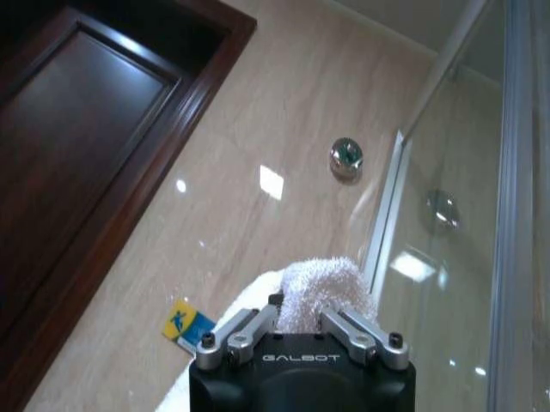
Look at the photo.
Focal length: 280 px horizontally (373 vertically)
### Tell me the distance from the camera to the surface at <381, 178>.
about 72.8 cm

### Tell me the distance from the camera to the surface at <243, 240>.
about 63.3 cm

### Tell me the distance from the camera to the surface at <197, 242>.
about 62.4 cm

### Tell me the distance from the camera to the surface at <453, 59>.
about 56.4 cm

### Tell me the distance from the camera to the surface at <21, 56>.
about 90.2 cm

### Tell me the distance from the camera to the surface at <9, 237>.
about 69.4 cm

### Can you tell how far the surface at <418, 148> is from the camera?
about 70.3 cm

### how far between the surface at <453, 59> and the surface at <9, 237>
about 107.3 cm

